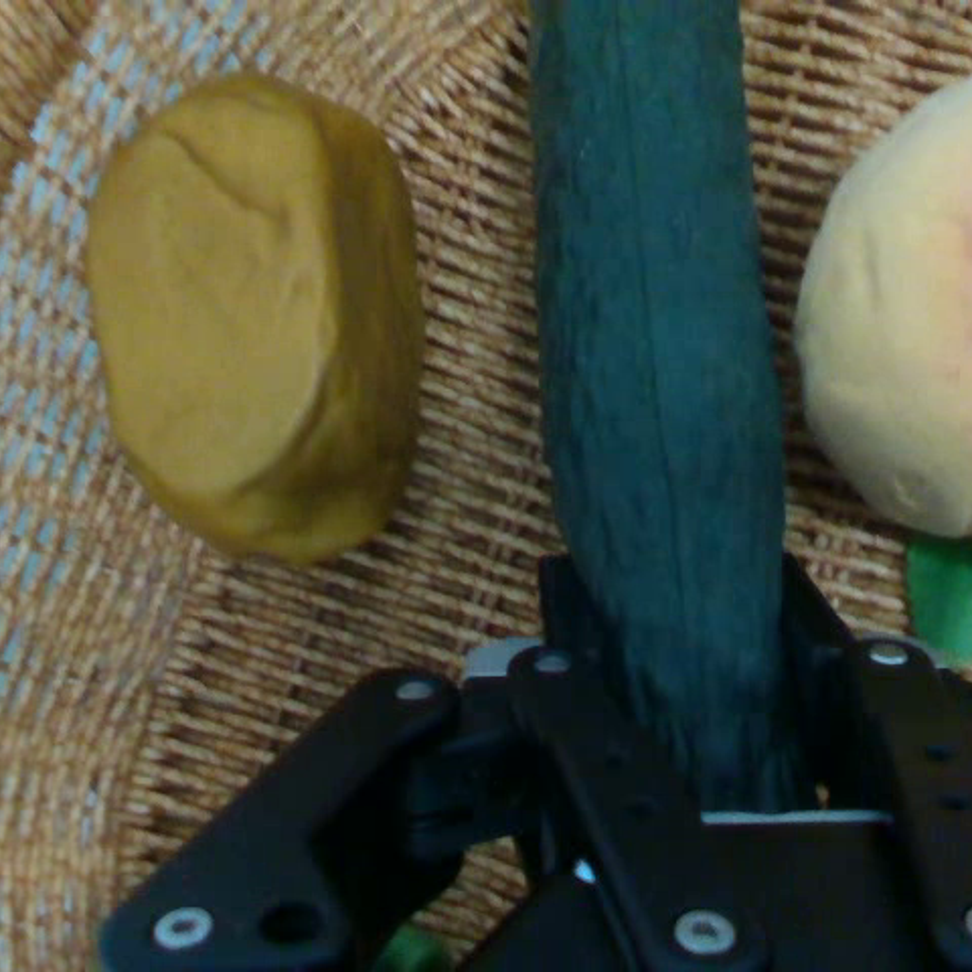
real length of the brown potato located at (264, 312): 8.6 centimeters
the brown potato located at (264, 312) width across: 6.0 centimeters
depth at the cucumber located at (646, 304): 17.5 centimeters
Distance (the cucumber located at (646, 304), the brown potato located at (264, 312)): 6.6 centimeters
